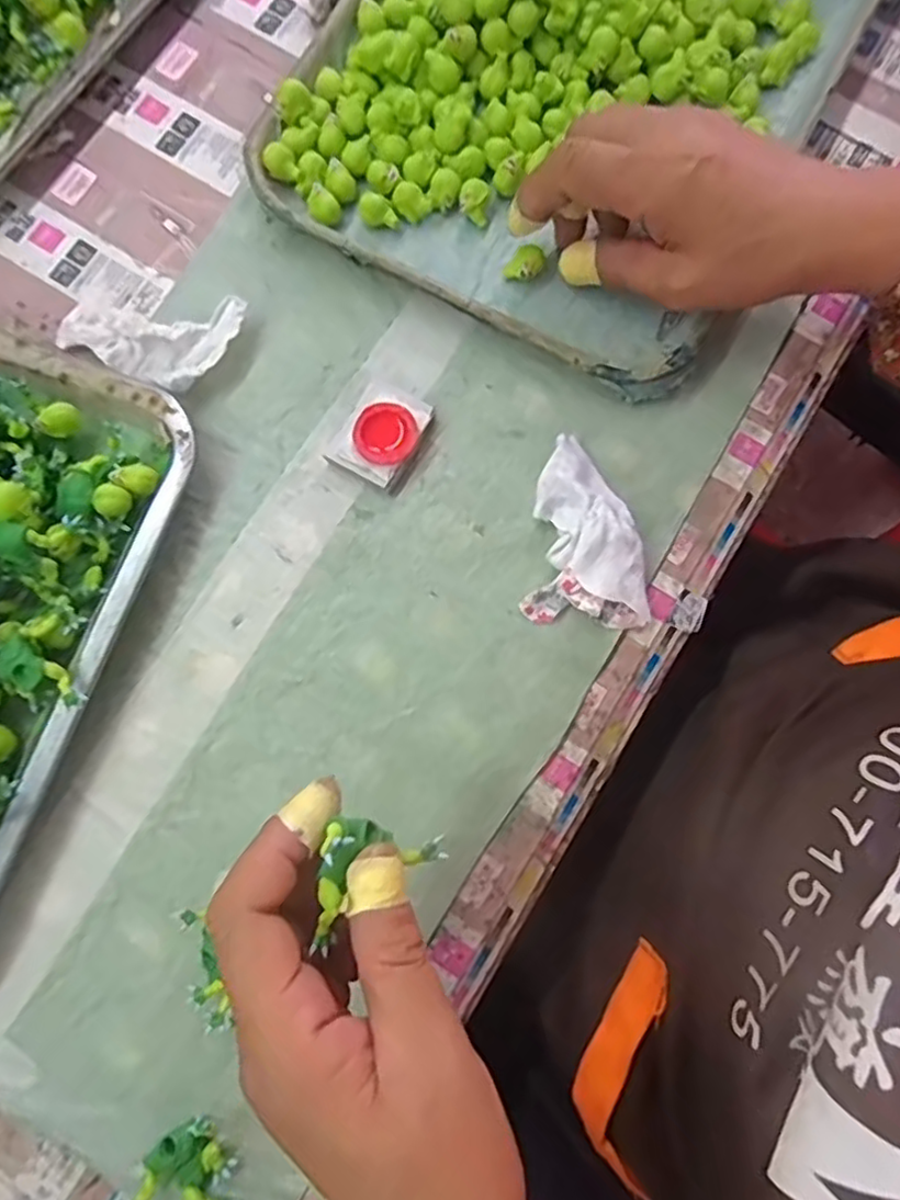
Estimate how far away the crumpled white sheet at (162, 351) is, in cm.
36.1
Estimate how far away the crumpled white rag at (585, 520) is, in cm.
34.3
